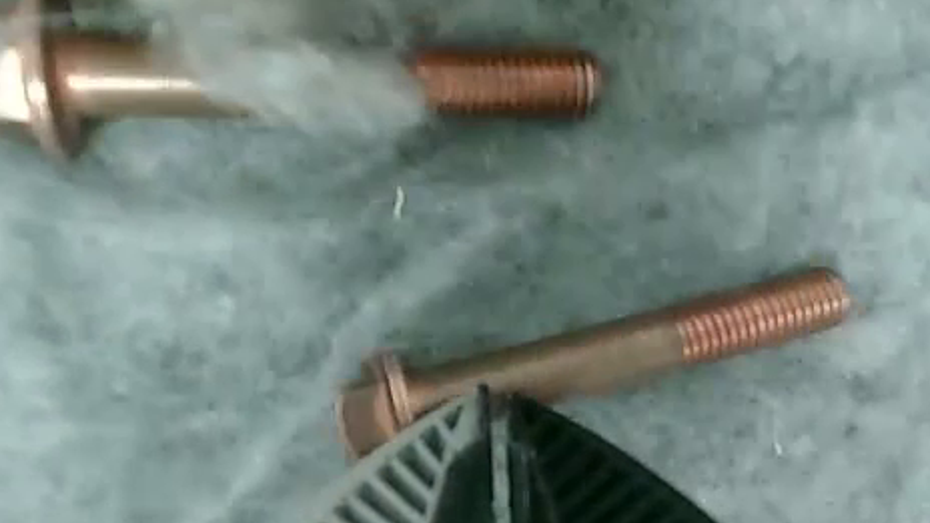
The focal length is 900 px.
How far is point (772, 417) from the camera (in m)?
0.14
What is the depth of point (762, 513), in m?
0.14
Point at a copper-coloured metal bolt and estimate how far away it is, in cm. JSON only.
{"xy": [598, 353], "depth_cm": 12.8}
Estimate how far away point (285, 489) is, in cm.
12.9
